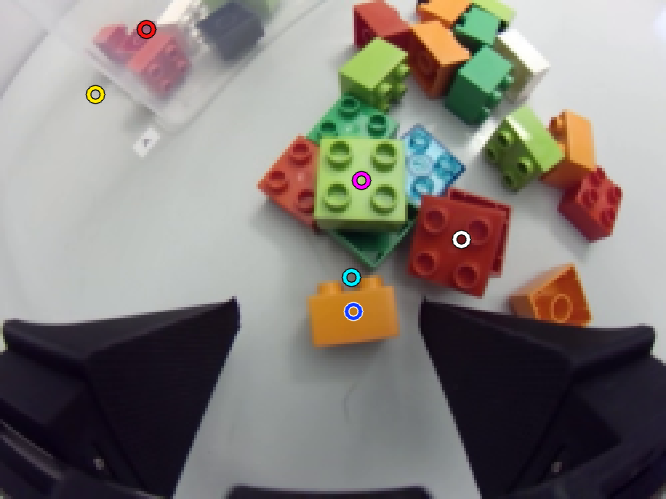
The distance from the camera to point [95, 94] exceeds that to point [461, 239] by 74 mm.
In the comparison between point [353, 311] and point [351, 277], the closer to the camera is point [353, 311].
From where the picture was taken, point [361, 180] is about 107 mm away.
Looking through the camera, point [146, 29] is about 91 mm away.
